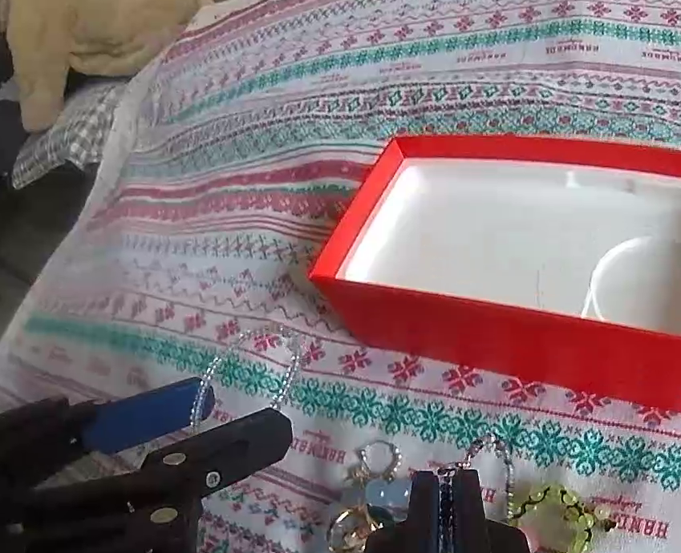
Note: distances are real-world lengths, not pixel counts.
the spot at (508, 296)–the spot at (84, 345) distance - 332 mm.
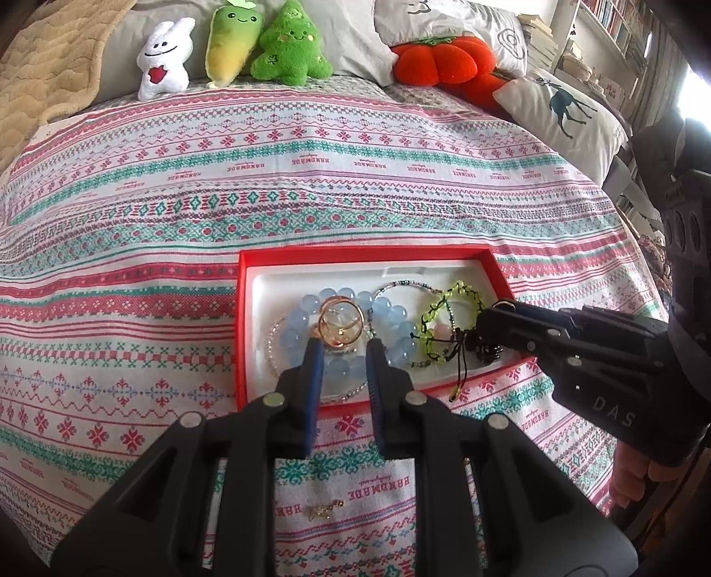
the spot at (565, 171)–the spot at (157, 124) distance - 645 mm.
